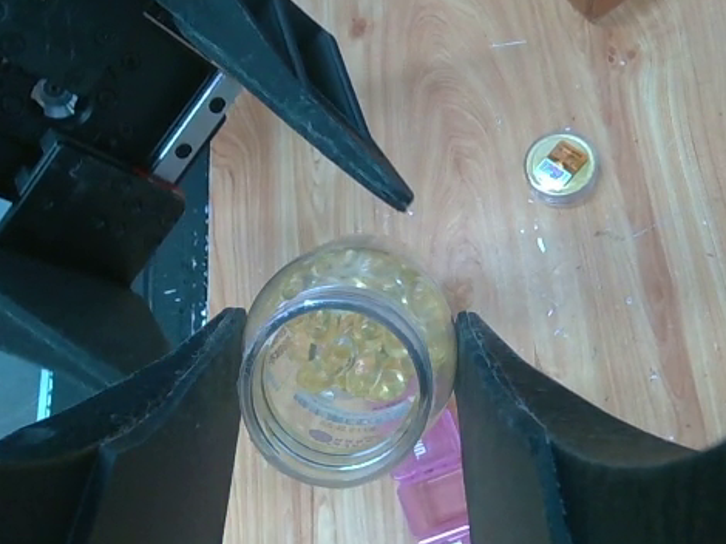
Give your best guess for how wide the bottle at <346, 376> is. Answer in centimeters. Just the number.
4.5

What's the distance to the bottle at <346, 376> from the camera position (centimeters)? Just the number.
12.4

